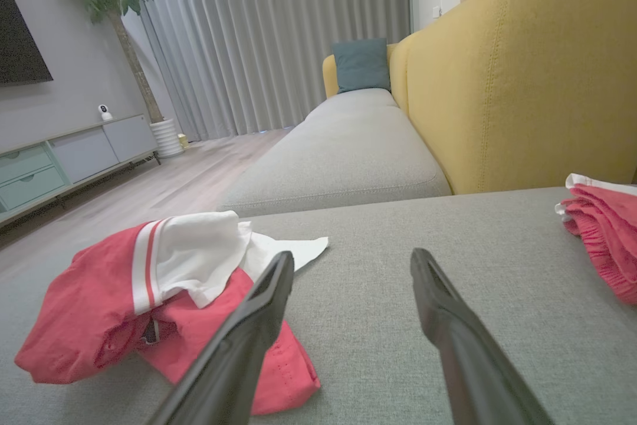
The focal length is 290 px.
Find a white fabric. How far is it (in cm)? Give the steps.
Pixel: (204, 244)
Opposite edges: (133, 267), (325, 248)
Size in pixels = √((325 - 133)² + (267 - 248)²) = 193 px
Real size ≈ 18.0 cm
Depth = focal length × real size / size in pixels = 290 × 18.0 / 193 = 27.0 cm
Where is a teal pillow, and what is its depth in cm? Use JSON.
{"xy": [362, 54], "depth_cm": 245.4}
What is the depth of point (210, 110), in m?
3.639
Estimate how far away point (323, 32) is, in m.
3.184
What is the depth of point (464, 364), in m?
0.067
